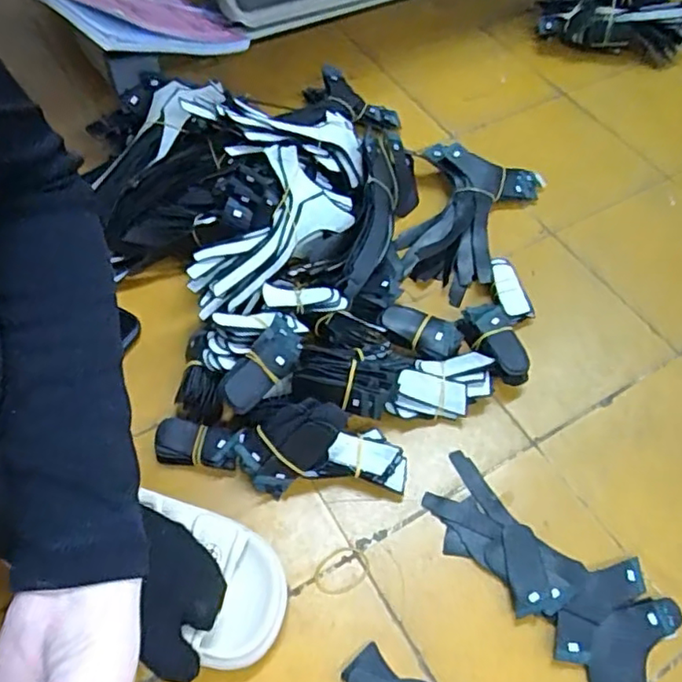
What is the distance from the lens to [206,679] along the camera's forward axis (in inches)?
18.59

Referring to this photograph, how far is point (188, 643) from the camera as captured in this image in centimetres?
43.9

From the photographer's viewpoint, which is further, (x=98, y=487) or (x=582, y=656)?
(x=582, y=656)

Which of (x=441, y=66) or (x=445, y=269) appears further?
(x=441, y=66)

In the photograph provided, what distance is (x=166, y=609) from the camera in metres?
0.436

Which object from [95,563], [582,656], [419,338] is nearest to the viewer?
[95,563]

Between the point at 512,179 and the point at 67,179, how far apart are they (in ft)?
1.819

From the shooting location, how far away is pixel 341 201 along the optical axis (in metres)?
0.674

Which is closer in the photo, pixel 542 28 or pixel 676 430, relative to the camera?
pixel 676 430

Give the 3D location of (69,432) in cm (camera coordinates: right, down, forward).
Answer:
(-12.9, 4.4, 29.6)

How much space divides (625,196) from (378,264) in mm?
332

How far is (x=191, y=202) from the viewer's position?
0.663 m

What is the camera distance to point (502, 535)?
532 mm

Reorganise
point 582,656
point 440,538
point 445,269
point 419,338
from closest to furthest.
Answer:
point 582,656 → point 440,538 → point 419,338 → point 445,269

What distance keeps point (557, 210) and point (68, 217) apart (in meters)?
0.586

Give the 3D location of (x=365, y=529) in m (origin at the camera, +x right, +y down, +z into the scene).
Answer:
(0.022, 0.164, 0.540)

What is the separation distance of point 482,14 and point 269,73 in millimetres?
349

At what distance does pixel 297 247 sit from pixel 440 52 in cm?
44.0

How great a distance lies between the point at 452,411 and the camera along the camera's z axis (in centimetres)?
59.1

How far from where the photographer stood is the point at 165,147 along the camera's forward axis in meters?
0.704

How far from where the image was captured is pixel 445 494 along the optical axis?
0.558m

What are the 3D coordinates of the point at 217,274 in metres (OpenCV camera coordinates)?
(-0.119, -0.064, 0.600)

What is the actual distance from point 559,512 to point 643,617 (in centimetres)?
10.1
